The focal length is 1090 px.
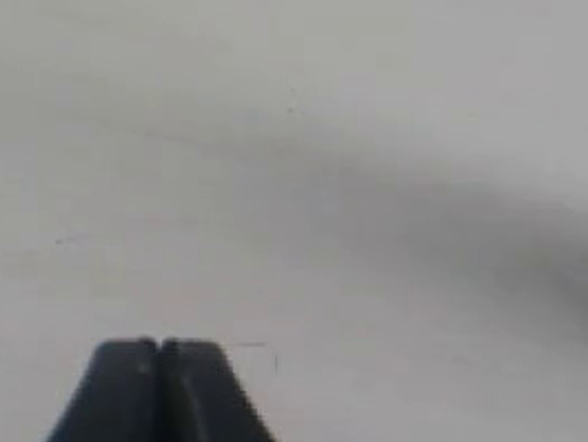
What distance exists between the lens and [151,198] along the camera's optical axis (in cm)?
40.4

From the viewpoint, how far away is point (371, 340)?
15.14 inches

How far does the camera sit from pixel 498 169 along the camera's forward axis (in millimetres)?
489

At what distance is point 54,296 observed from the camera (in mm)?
354

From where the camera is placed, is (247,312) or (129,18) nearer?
(247,312)

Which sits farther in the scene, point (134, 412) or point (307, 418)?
point (307, 418)

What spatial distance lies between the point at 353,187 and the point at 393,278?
50 mm

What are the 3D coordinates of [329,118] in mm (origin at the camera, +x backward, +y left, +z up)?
(-480, -15, 45)

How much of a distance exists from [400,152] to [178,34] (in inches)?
4.51

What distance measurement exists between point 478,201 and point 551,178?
0.156ft

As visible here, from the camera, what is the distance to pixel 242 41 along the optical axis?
1.665 feet

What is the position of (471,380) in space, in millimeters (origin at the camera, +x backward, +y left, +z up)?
(-386, -59, -53)

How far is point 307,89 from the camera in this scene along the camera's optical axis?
49.3 centimetres

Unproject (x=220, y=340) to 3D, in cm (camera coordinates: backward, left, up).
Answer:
(-36.2, 2.4, -3.9)

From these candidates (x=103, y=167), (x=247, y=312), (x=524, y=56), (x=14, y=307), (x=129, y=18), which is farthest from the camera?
(x=524, y=56)

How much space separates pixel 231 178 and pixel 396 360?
9.7cm

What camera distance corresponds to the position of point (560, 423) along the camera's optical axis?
0.384m

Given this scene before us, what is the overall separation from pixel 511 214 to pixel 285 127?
0.099 m

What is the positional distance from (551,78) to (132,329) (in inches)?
11.72

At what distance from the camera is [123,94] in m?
0.448

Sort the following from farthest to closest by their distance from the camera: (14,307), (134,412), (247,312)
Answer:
(247,312), (14,307), (134,412)

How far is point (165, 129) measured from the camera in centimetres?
43.9
